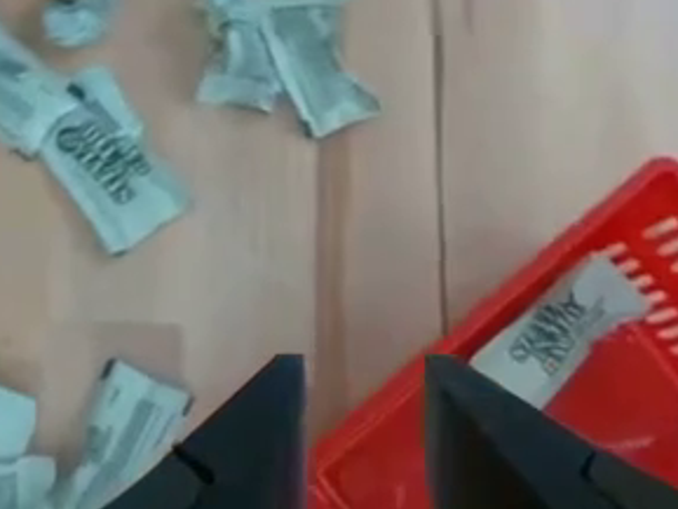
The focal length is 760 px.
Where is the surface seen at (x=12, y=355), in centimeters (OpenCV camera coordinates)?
(-10.2, 3.1, 23.4)

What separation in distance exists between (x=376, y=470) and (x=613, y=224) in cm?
10.9

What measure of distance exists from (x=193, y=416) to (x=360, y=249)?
7.9cm

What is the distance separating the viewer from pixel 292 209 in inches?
10.32

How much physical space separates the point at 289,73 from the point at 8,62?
0.308 feet

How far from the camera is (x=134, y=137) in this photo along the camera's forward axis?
0.831ft

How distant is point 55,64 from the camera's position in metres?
0.255

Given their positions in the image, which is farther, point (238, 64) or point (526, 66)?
point (526, 66)

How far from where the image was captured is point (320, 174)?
0.875 feet

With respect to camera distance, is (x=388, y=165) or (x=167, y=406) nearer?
(x=167, y=406)

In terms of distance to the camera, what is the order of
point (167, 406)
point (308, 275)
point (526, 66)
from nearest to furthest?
point (167, 406) < point (308, 275) < point (526, 66)

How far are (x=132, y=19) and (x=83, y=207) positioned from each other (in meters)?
0.070

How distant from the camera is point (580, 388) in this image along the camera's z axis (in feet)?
0.877

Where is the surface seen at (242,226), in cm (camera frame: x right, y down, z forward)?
(-3.3, -0.9, 25.7)

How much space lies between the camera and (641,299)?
0.256 meters

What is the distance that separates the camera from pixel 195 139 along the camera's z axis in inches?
10.24

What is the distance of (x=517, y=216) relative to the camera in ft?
0.914

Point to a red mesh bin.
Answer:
(620, 399)
